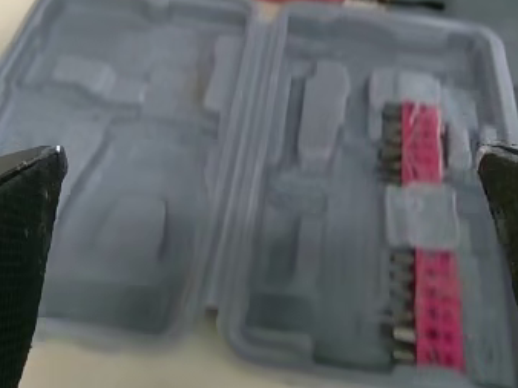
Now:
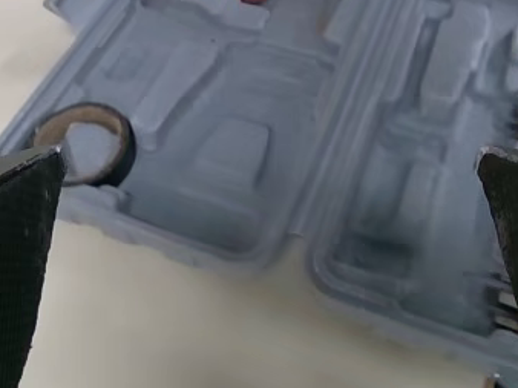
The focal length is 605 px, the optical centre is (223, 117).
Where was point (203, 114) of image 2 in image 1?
[97, 195]
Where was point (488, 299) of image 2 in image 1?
[384, 336]
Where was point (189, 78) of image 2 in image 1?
[78, 160]
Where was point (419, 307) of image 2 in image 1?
[327, 355]
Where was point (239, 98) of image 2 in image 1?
[131, 174]
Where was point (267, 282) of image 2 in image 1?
[185, 356]
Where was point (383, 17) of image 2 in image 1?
[256, 82]
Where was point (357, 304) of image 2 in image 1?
[275, 365]
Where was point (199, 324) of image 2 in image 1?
out of view
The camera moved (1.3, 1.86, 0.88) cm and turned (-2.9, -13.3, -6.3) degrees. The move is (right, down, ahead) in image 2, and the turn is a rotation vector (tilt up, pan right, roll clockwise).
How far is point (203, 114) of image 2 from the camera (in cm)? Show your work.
Match in image 1: (97, 195)
Lens distortion: small
With the camera's turn undone = (97, 195) rotated by (2.9, 13.3, 6.3) degrees = (233, 156)
Shift in y = 156 - 114 = 42 px
Pixels from centre = 156 - 117 = 39 px
Depth = (focal length · move down - pixels from centre · move ahead) / shift = (605 · 1.86 - 39 · 0.88) / 42 = (1125.3 - 34.32) / 42 = 1090.98 / 42 = 26.0 cm
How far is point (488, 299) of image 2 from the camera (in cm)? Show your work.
Match in image 1: (384, 336)
Lens distortion: small
With the camera's turn undone = (384, 336) rotated by (2.9, 13.3, 6.3) degrees = (516, 345)
Shift in y = 345 - 299 = 46 px
Pixels from centre = 345 - 117 = 228 px
Depth = (focal length · move down - pixels from centre · move ahead) / shift = (605 · 1.86 - 228 · 0.88) / 46 = (1125.3 - 200.64) / 46 = 924.66 / 46 = 20.1 cm
